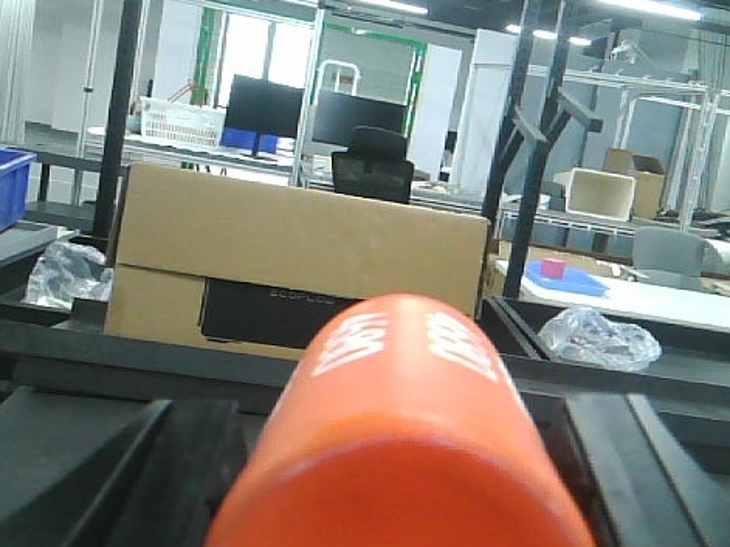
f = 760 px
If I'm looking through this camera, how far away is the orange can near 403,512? 85 mm
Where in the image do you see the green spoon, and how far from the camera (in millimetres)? Green spoon not visible
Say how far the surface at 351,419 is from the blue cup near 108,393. Can't see any blue cup
